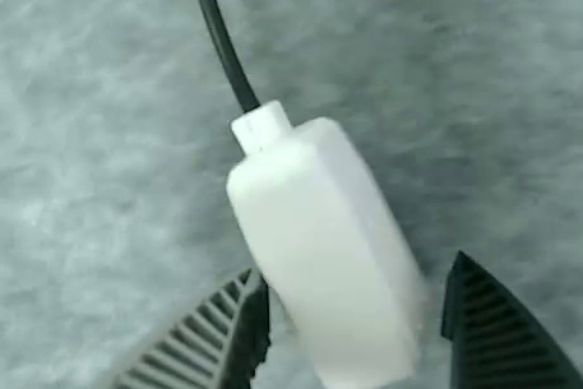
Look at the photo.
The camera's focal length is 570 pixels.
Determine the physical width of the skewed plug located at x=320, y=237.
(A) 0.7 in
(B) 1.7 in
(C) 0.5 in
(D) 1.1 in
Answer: D
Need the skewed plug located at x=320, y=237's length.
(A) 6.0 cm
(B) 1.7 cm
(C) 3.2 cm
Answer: A
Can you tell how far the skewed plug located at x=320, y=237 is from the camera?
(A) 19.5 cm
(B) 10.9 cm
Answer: B
